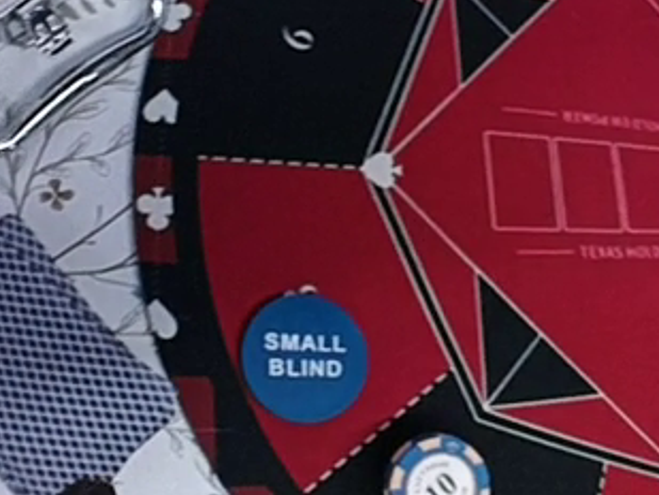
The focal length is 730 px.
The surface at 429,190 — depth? It's about 30.6 cm away.
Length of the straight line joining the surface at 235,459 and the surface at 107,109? 14.2 cm or so.
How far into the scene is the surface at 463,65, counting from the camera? Close to 32.4 cm.
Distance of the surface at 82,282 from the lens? Its depth is about 26.2 cm.
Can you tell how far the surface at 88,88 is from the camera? Roughly 27.5 cm.
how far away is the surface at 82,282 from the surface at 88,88 About 7.7 cm.
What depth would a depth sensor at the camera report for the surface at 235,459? I'd estimate 26.1 cm.
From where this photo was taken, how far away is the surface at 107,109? About 27.7 cm from the camera.
